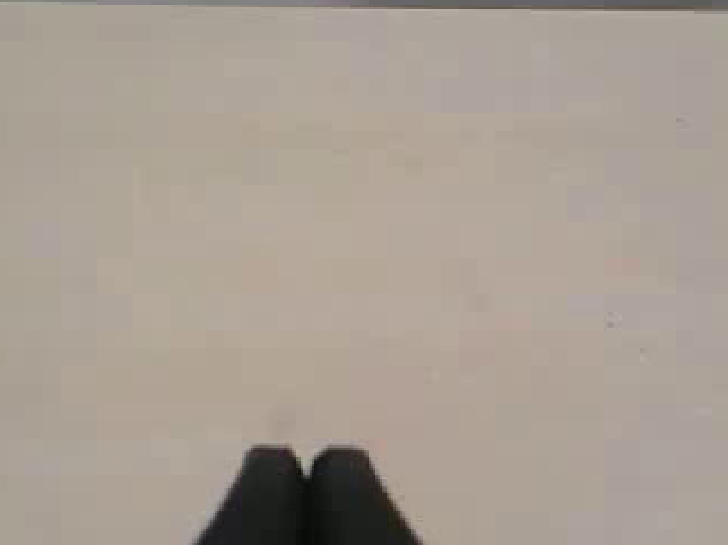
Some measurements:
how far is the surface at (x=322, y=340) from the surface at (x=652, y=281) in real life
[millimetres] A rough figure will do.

140 millimeters

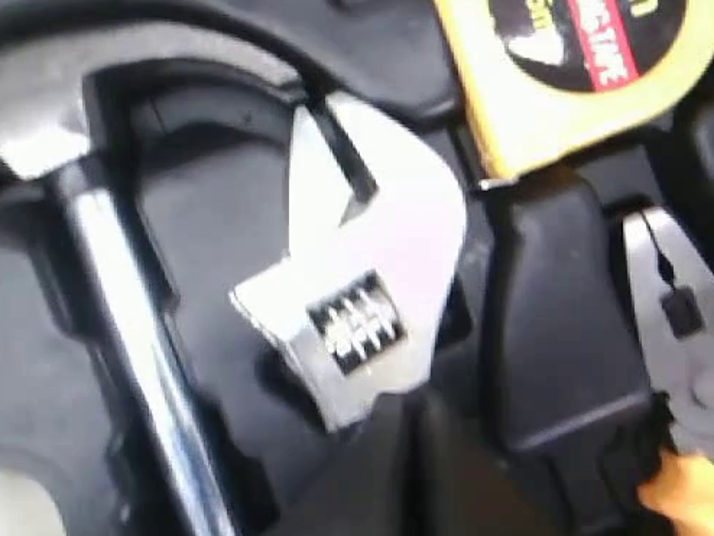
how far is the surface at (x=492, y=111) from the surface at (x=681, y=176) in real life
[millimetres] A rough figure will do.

46 millimeters

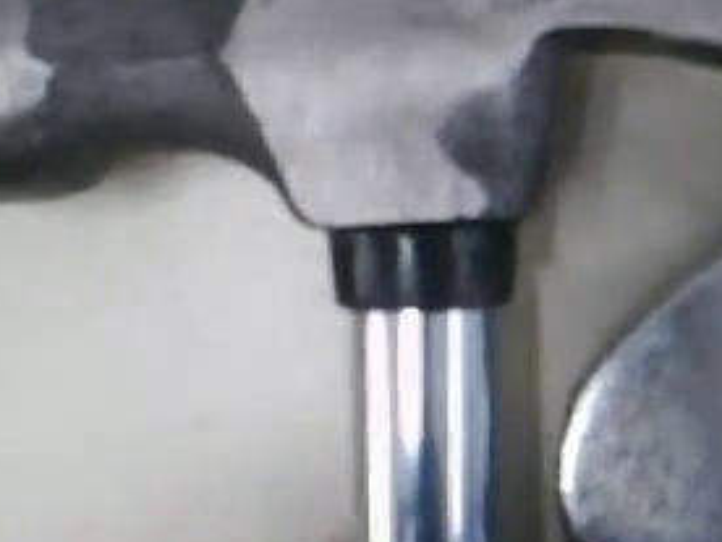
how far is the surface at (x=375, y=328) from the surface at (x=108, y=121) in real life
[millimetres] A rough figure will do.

28 millimeters

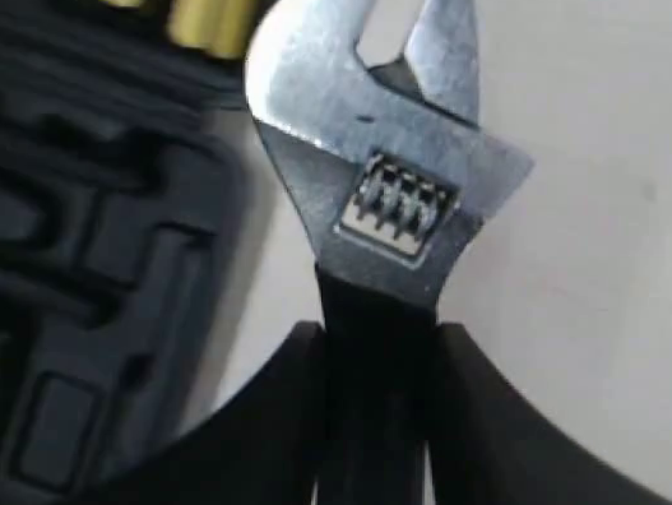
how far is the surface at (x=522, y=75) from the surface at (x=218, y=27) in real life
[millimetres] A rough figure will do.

93 millimeters

